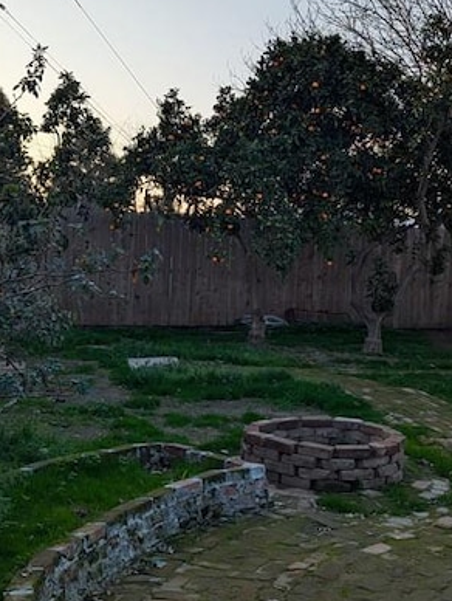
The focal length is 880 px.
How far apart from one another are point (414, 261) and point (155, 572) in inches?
418

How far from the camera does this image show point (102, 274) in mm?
4533

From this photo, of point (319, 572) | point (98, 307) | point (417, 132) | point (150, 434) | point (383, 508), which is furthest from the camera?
point (98, 307)

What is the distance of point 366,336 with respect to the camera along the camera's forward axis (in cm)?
1426

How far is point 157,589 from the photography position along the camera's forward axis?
426cm

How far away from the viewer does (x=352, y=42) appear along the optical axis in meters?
18.0

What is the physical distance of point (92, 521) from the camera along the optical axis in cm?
459

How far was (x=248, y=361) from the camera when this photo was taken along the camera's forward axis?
444 inches

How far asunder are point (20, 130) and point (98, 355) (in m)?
4.02

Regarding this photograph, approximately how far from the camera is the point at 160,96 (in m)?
13.5

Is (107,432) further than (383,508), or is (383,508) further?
(107,432)

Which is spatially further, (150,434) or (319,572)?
(150,434)

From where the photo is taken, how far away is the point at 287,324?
630 inches

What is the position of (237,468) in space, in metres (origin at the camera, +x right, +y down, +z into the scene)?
(0.07, 1.04, 5.57)

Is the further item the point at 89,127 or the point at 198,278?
the point at 198,278

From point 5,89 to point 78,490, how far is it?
133 inches

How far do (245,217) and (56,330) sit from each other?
9.70 metres

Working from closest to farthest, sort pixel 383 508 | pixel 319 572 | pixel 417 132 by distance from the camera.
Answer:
pixel 319 572 < pixel 383 508 < pixel 417 132

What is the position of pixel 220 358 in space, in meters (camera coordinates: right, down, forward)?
(-0.07, 0.74, 11.55)

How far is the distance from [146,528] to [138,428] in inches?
98.1

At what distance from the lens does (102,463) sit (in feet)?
19.2

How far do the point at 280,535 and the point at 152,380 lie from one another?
4.29 metres

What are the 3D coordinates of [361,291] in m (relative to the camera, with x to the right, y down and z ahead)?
(2.37, -0.16, 15.47)
